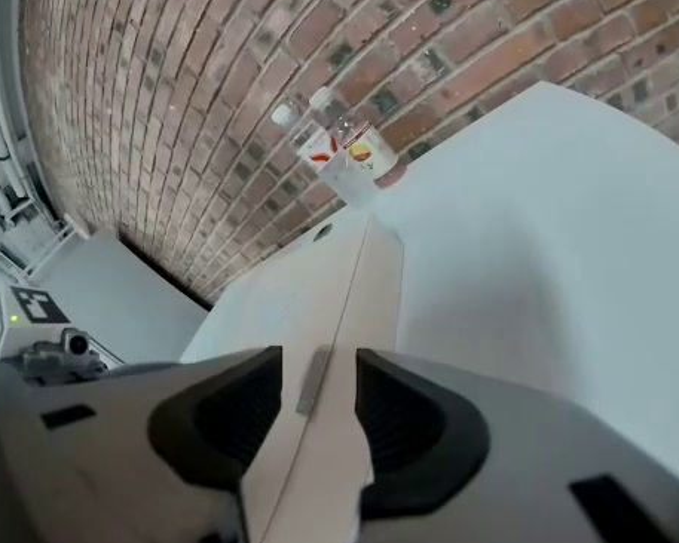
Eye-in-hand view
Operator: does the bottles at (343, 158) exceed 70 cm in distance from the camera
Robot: No
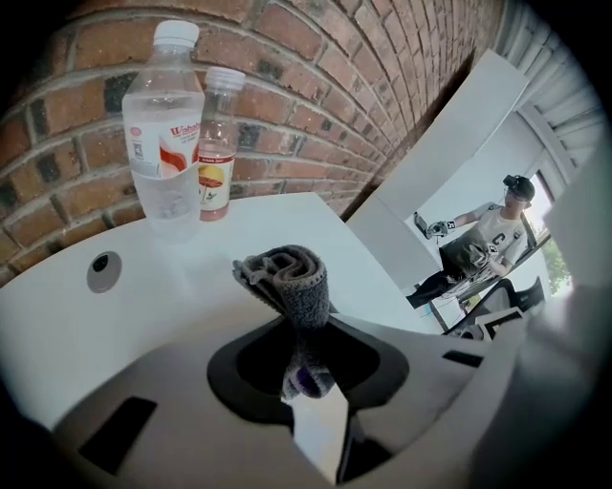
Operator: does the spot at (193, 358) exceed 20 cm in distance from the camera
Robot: No
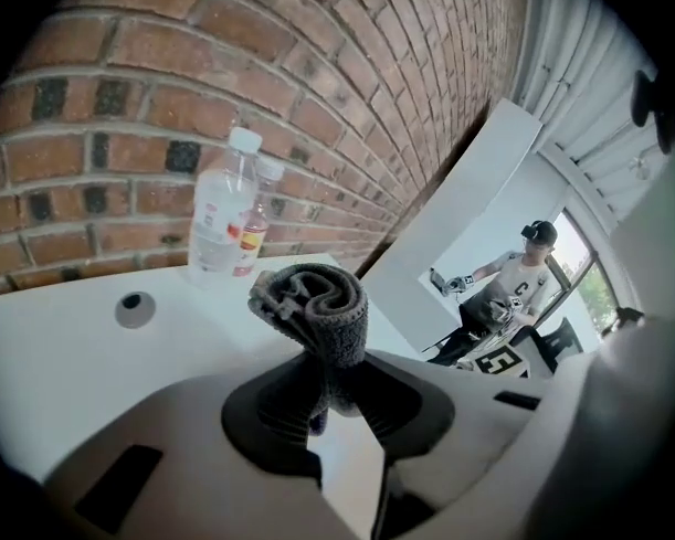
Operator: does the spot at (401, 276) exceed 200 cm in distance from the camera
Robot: No
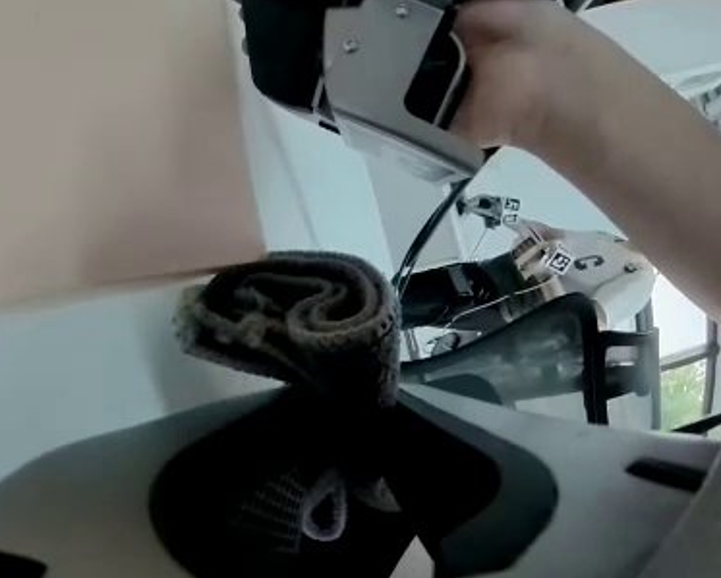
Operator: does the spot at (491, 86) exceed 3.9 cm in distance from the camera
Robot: Yes
